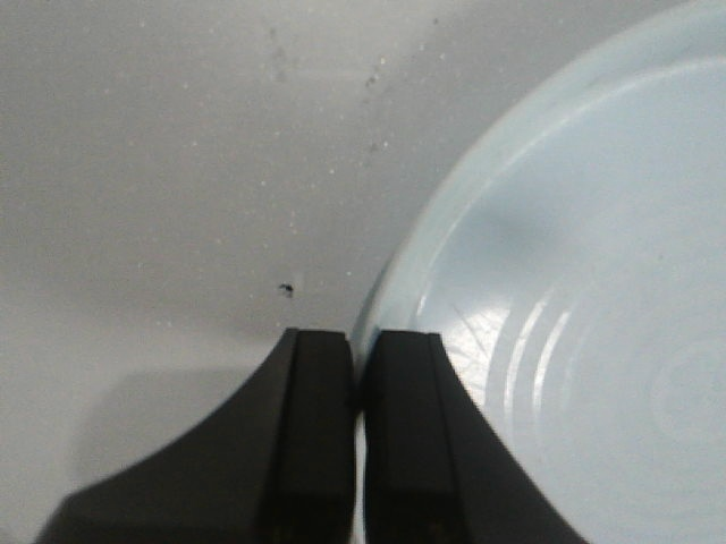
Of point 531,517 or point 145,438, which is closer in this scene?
point 531,517

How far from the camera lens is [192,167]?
122mm

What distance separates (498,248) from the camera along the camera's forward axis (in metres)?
0.130

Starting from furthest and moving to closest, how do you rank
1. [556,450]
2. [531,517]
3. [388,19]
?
1. [556,450]
2. [388,19]
3. [531,517]

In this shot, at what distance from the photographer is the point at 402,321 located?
132mm

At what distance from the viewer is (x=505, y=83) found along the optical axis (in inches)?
4.84

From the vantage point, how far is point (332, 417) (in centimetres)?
8.7

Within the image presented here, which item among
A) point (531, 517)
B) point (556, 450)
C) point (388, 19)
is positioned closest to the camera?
point (531, 517)

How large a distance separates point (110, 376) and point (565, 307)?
0.358 feet

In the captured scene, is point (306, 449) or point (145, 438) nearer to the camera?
point (306, 449)

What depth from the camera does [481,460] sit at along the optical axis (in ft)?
0.259

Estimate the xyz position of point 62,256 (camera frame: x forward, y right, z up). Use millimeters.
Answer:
(125, -67, -2)

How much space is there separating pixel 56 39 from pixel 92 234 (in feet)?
0.134

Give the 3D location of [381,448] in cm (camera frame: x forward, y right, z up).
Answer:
(8.0, 0.3, -2.9)

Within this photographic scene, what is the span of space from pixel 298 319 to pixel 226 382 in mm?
24

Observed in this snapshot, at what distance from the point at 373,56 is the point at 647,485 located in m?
0.126

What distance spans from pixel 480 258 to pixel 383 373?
0.144 ft

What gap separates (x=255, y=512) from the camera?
64 mm

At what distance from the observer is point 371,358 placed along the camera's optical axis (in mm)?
112

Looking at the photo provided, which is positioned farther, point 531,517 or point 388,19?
point 388,19

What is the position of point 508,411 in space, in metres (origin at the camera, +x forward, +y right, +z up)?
(0.137, 0.036, -0.041)

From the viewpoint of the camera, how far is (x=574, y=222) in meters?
0.130

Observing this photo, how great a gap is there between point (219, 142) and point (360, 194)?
3.3cm
